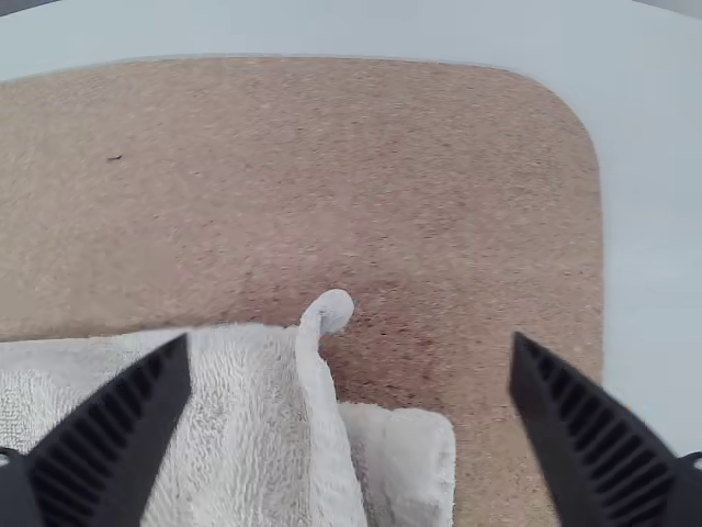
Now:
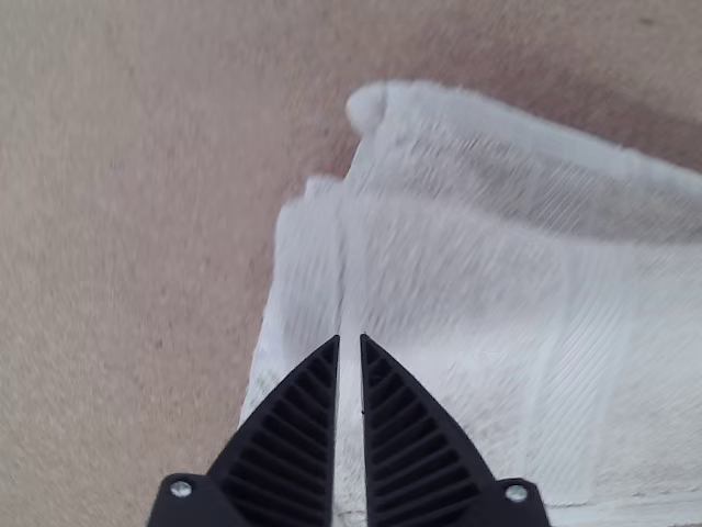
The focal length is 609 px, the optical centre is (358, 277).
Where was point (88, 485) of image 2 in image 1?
out of view
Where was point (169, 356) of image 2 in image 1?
out of view
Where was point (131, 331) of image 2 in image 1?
out of view
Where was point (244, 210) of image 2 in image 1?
out of view
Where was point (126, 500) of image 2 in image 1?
out of view
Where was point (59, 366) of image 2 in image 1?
out of view
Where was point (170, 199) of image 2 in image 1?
out of view
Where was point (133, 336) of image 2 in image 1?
out of view
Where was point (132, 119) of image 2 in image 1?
out of view
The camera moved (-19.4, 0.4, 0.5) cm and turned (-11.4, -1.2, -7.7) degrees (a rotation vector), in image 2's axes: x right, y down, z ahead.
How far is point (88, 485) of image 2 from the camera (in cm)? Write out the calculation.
In image 1: out of view, so can't triangulate
Estimated depth ≈ 20.1 cm
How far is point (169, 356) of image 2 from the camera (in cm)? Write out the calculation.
In image 1: out of view, so can't triangulate
Estimated depth ≈ 20.1 cm
